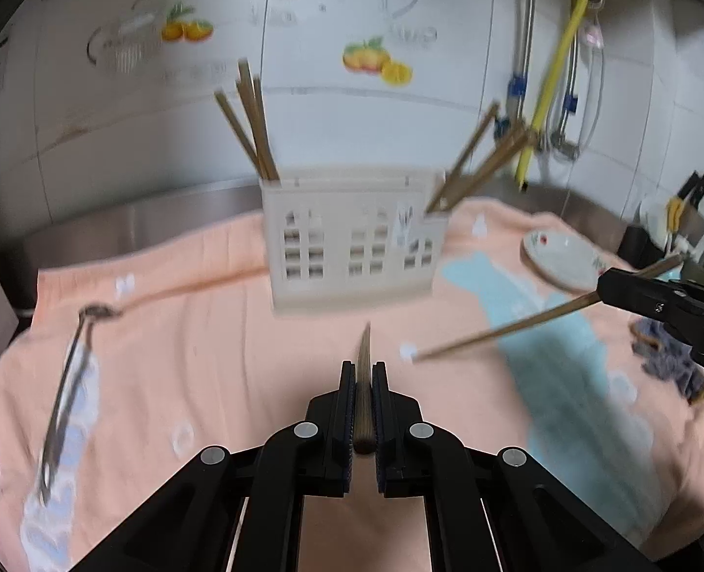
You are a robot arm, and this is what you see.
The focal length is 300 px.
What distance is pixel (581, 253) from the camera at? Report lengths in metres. 0.452 metres
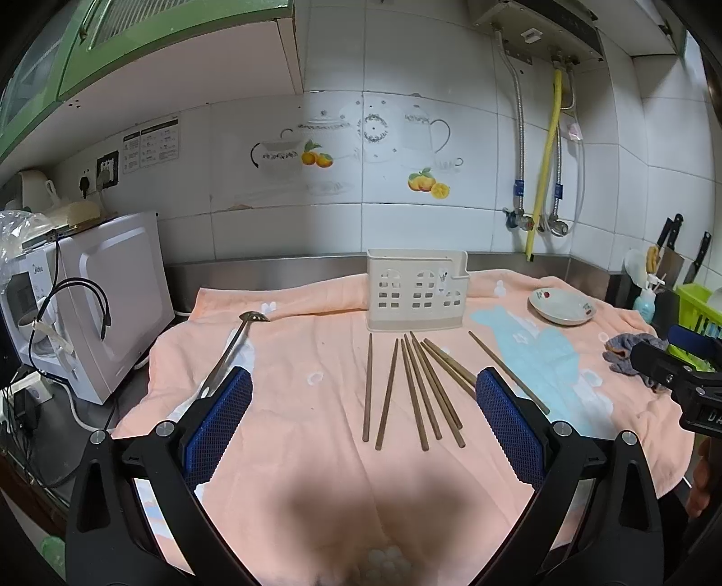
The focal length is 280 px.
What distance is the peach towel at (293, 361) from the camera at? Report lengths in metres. 0.416 metres
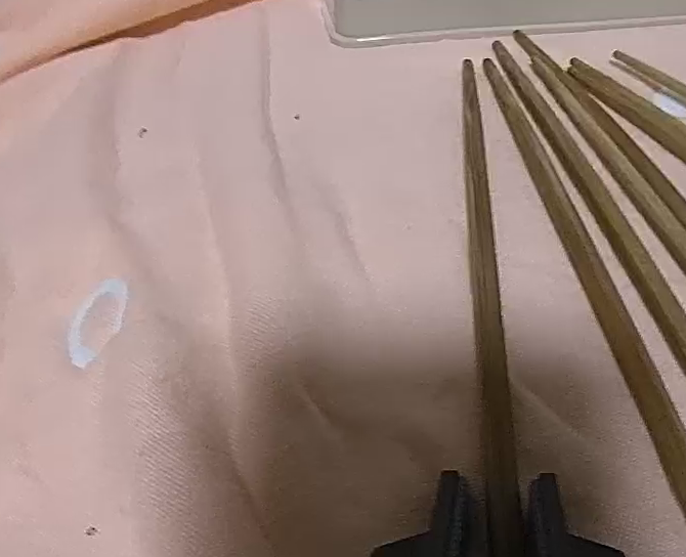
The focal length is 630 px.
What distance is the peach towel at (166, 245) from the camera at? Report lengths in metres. 0.186 metres
